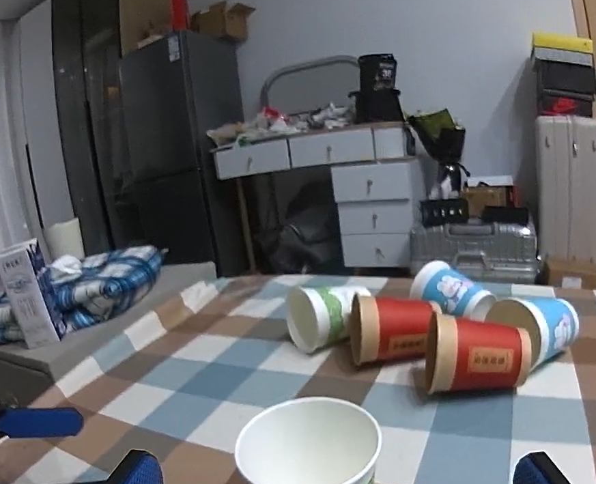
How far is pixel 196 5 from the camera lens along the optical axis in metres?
2.367

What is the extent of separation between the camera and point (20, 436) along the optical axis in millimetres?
198

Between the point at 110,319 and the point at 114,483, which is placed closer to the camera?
the point at 114,483

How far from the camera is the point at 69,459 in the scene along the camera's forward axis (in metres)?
0.294

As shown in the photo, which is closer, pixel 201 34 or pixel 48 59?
pixel 201 34

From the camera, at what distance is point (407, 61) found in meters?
1.943

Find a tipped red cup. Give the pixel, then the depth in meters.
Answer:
[477, 361], 0.293 meters

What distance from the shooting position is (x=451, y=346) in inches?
11.70

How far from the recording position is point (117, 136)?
2.378m

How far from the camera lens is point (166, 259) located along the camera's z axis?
2.273 metres

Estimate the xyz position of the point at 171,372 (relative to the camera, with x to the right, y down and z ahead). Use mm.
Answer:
(-142, 137, 433)

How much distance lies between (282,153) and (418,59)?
834 mm

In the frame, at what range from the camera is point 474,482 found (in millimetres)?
218

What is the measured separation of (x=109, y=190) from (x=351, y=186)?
5.241 ft

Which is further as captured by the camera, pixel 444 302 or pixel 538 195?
pixel 538 195

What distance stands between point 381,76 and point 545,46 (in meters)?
0.692

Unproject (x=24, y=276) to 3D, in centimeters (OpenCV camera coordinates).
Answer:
(-33.0, 2.2, 43.2)

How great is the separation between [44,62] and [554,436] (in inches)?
134.91
